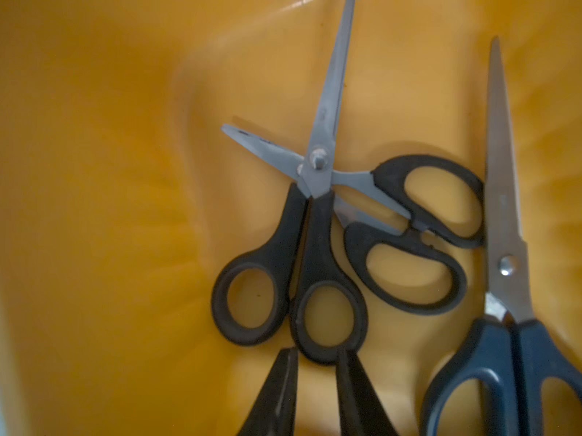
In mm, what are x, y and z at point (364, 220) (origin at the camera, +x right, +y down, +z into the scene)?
(33, 1, 105)

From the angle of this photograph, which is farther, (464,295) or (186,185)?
(186,185)

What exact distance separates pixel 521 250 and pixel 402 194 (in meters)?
0.050

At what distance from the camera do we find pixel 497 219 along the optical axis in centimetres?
9.2

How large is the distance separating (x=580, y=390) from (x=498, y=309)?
0.037 metres

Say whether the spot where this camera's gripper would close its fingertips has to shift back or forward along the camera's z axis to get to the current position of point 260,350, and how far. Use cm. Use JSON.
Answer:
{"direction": "forward", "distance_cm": 1.9}

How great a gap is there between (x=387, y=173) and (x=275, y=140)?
5.3 centimetres

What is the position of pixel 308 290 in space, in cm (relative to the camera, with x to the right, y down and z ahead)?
(0.8, 2.9, 10.4)

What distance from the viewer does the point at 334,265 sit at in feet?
0.336

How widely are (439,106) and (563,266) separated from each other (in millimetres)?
78

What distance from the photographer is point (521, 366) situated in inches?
3.26

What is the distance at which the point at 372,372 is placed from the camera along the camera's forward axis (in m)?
0.103

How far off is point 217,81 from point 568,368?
0.182 m

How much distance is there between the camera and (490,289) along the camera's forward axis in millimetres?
90

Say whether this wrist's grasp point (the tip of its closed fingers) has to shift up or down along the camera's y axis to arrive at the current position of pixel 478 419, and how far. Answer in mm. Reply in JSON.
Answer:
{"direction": "down", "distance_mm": 28}

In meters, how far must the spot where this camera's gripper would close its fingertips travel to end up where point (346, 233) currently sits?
0.050

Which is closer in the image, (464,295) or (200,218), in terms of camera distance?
(464,295)

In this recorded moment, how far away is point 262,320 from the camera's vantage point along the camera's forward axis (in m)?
0.113

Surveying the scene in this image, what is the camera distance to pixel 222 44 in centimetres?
12.0

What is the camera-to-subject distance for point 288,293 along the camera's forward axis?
110 millimetres

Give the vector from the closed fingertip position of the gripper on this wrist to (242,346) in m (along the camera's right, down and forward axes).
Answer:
(-0.031, 0.001, 0.017)

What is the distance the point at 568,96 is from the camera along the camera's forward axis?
7.9cm

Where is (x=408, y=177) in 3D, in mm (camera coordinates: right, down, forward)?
(52, -16, 103)

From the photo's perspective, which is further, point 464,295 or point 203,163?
point 203,163

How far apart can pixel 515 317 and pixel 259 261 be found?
4.17 inches
